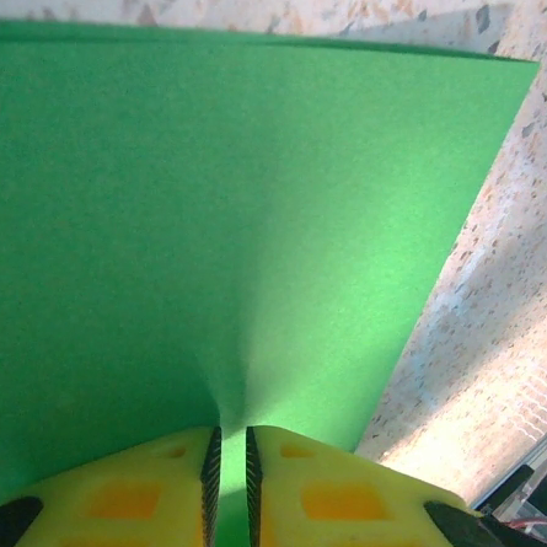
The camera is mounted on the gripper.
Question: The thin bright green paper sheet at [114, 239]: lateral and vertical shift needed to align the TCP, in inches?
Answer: 0.6 inches to the left, 2.0 inches up.

